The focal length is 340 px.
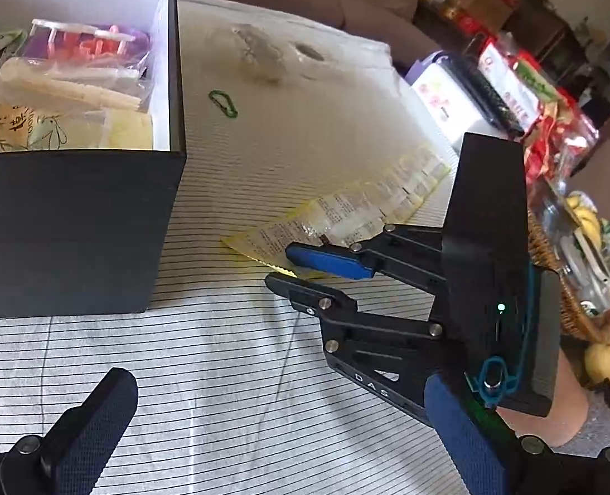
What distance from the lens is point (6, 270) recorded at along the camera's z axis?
0.11 m

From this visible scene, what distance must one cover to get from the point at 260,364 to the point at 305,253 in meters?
0.08

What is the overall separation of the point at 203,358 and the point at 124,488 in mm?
89

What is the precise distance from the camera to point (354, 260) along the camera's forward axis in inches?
8.67

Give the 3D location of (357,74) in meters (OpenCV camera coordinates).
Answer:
(0.095, -0.302, 0.544)

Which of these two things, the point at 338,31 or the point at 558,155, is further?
the point at 338,31

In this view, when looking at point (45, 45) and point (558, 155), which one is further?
point (558, 155)

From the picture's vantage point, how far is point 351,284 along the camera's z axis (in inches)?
10.60

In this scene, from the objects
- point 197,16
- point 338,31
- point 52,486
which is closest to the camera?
point 52,486

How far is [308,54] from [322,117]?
0.13 metres

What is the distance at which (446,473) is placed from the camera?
8.26 inches

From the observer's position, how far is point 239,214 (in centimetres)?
25.6

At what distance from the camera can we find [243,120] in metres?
0.33

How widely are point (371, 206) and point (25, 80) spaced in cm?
32.5

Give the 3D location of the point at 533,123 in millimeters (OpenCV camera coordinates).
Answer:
(388, -214, 461)

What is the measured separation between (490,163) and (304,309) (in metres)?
0.15

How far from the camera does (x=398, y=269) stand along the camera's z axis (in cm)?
21.5

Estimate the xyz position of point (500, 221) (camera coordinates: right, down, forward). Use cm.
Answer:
(6.5, -1.0, 10.1)

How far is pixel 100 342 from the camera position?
6.23 inches

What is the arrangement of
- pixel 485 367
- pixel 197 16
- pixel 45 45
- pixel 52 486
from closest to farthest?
1. pixel 52 486
2. pixel 485 367
3. pixel 45 45
4. pixel 197 16

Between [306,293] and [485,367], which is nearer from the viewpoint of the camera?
[485,367]

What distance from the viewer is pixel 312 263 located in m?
0.24
